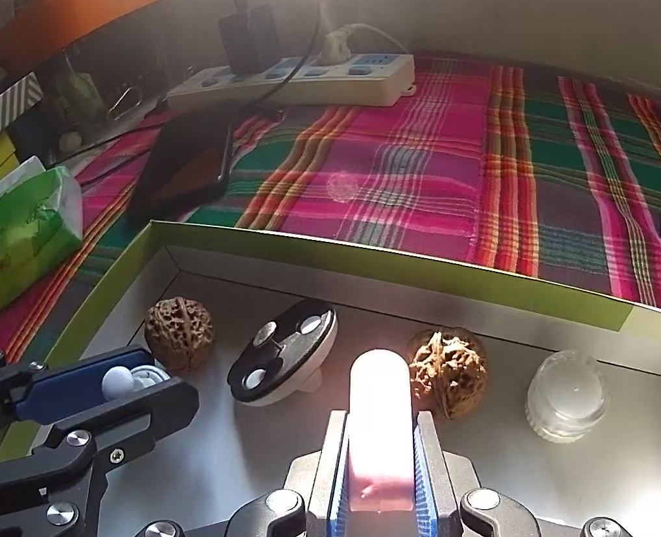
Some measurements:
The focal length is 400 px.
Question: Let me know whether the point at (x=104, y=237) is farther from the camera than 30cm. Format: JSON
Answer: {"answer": false}

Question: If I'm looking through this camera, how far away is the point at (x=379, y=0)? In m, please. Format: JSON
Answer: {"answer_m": 0.381}

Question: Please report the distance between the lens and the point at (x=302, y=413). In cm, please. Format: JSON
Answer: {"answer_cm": 13.4}

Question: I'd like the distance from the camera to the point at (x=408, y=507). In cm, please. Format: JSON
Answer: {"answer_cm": 9.1}

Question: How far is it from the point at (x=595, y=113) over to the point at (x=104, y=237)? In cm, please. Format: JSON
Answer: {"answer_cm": 39.7}

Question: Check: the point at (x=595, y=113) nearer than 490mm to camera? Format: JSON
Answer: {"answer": true}

